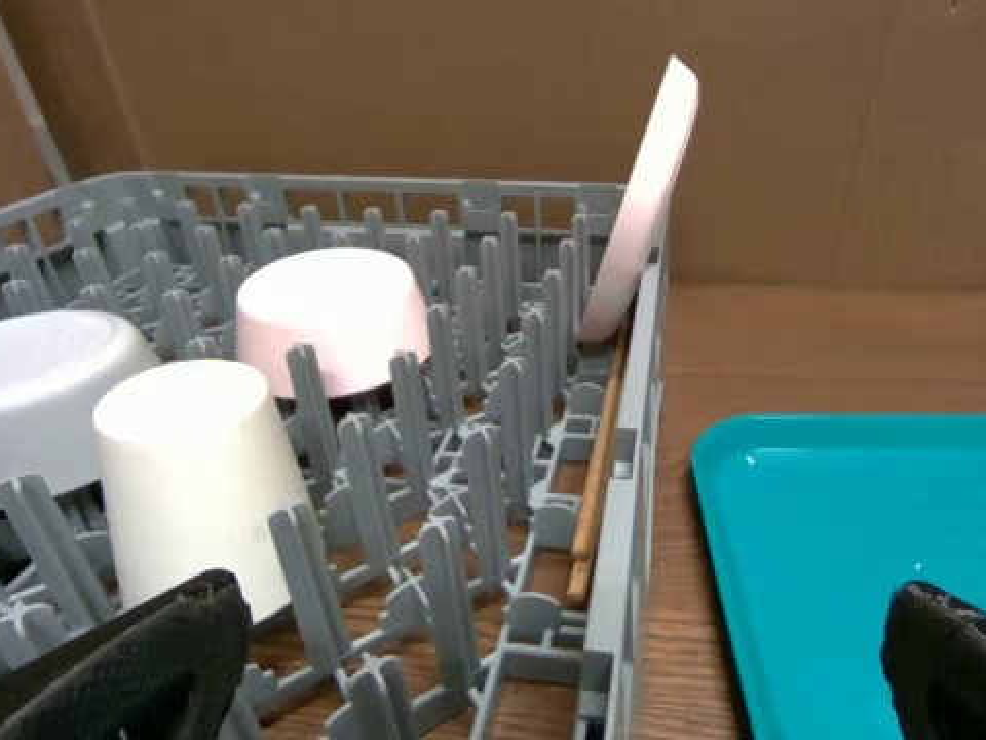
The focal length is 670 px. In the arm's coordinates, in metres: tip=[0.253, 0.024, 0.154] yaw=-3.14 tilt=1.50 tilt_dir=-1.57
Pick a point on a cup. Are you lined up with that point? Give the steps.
Cup: pixel (200, 463)
Spot straight below the gripper: below the picture
Error right in the picture: about -0.121 m
Error up in the picture: about 0.110 m
Picture right, in the arm's axes = (cos(yaw), sin(yaw)) = (cos(-3.14), sin(-3.14)) = (-1.000, -0.002)
Picture up, in the arm's axes = (-sin(yaw), cos(yaw)) = (0.002, -1.000)
Move = error right * picture right + error up * picture up = -0.121 * (-1.000, -0.002) + 0.110 * (0.002, -1.000) = (0.121, -0.110) m
Target = tip + move = (0.253, 0.024) + (0.121, -0.110) = (0.374, -0.086) m
Distance to move = sqrt(0.121^2 + (-0.110)^2) = 0.164 m
Lined up (within 0.02 m)? 0.164 >= 0.02, so no
